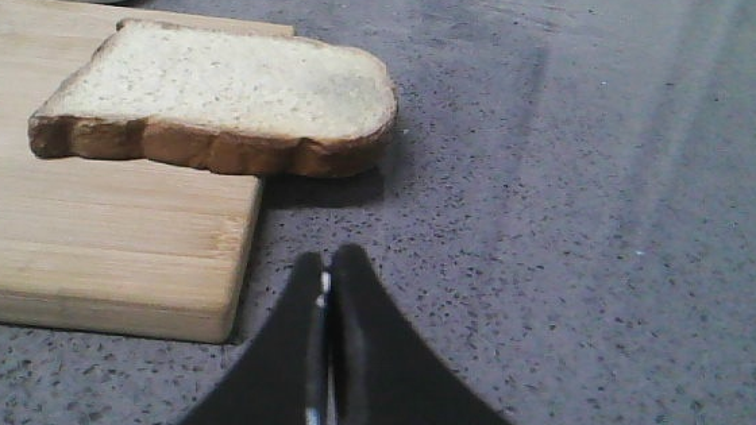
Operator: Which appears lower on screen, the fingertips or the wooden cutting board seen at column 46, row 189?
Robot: the fingertips
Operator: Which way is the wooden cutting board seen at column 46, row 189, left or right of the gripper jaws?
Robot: left
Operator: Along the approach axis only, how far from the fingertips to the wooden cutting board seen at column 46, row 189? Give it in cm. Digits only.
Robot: 11.4
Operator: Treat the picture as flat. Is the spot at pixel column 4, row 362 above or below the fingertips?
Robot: below
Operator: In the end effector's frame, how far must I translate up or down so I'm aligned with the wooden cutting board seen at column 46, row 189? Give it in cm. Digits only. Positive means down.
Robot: 3.6
